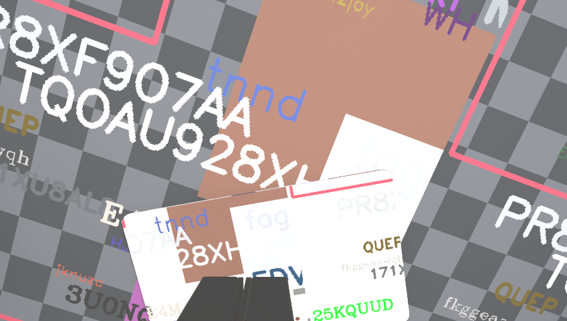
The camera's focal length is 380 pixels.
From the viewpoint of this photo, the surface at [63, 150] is 4.6 in away.
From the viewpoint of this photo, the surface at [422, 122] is 4.5 in away.
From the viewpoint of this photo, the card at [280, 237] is 4.8 in away.
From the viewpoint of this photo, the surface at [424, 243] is 4.9 in away.
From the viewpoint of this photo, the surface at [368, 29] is 4.3 in away.
